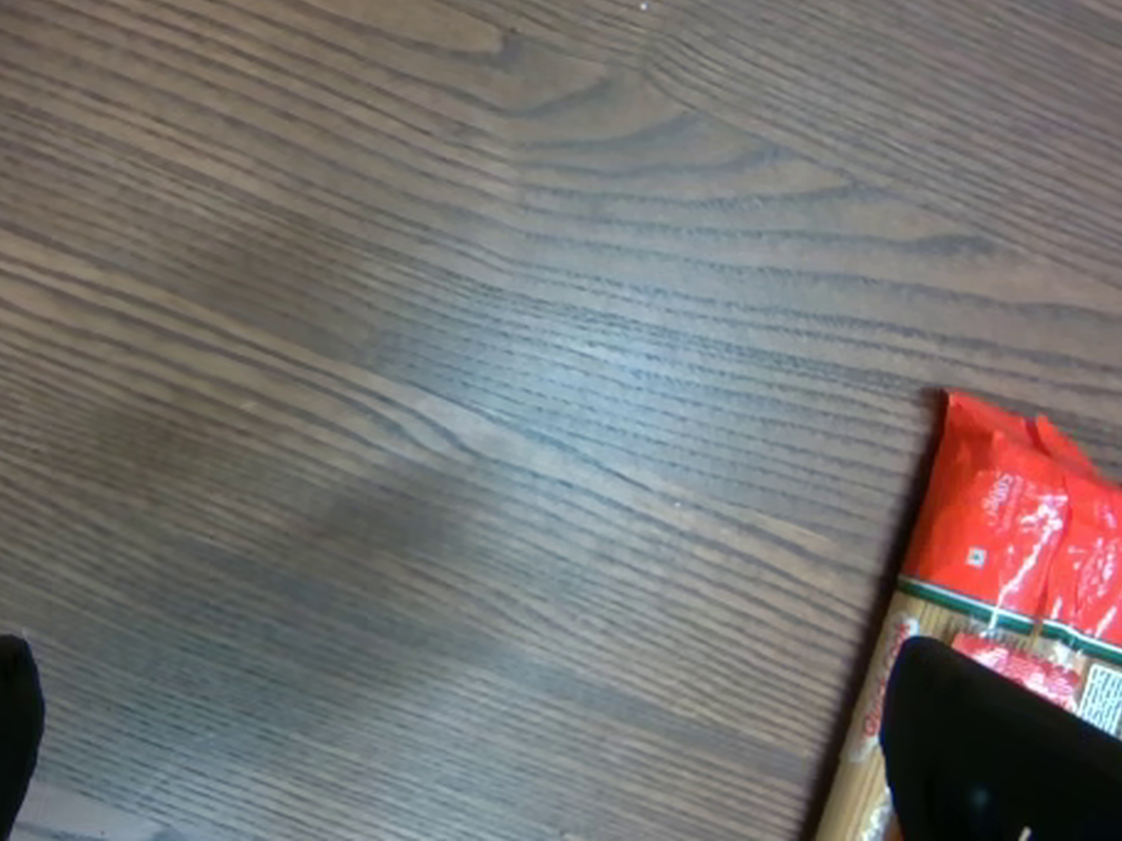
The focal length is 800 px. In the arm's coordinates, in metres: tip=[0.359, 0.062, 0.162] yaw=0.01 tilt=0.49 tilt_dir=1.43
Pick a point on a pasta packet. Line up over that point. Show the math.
Pasta packet: pixel (1039, 546)
Spot straight below the gripper: (402, 515)
Gap right in the image ≈ 0.199 m
Gap up in the image ≈ -0.007 m
Image right, in the arm's axes = (cos(yaw), sin(yaw)) = (cos(0.01), sin(0.01)) = (1.000, 0.010)
Image up, in the arm's axes = (-sin(yaw), cos(yaw)) = (-0.010, 1.000)
Move = gap right × image right + gap up × image up = 0.199 × (1.000, 0.010) + (-0.007) × (-0.010, 1.000) = (0.199, -0.005) m
Goal = tip + move = (0.359, 0.062) + (0.199, -0.005) = (0.558, 0.057) m
Length of the move = √(0.199² + (-0.005)²) = 0.199 m
Lined up before the move (within 0.02 m)? 0.199 ≥ 0.02, so no
